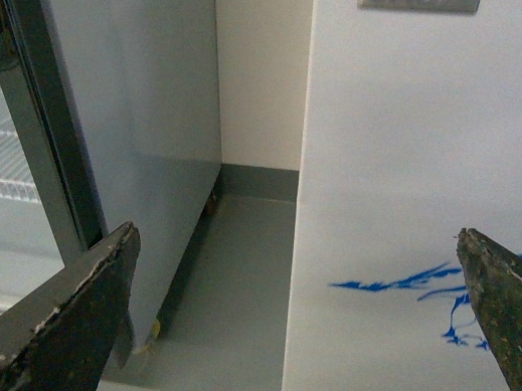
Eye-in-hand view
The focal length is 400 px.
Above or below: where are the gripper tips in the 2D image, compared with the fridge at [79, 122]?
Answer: below
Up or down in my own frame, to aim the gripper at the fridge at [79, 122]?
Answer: down
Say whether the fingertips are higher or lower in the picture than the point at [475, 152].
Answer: lower
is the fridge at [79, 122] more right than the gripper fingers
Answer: no
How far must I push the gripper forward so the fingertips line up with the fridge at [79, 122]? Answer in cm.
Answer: 28.5 centimetres
